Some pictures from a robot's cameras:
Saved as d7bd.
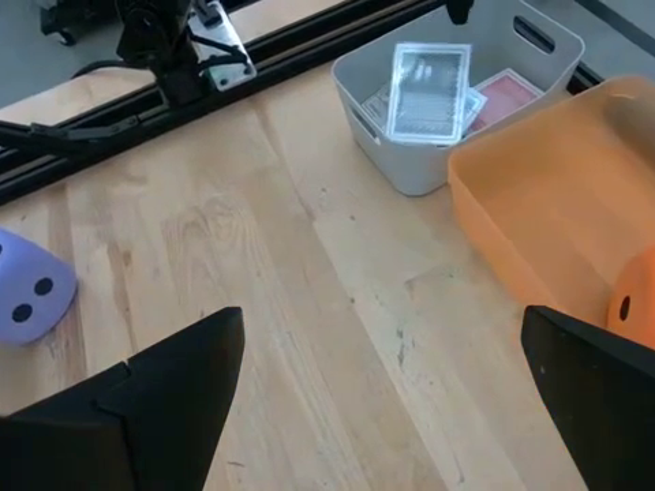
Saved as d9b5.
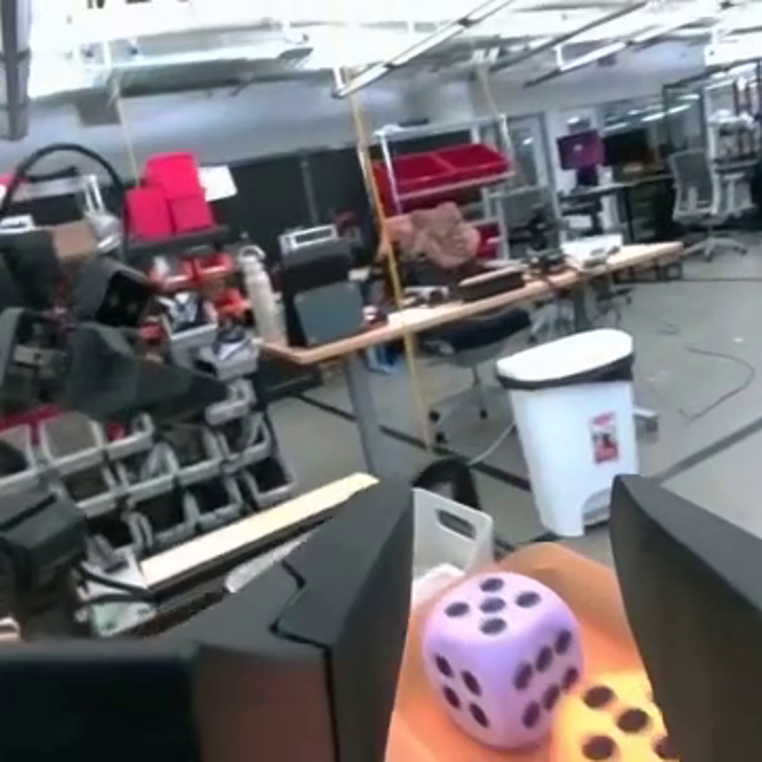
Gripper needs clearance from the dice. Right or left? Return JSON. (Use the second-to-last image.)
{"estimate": "right"}
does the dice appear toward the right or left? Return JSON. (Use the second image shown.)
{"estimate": "right"}
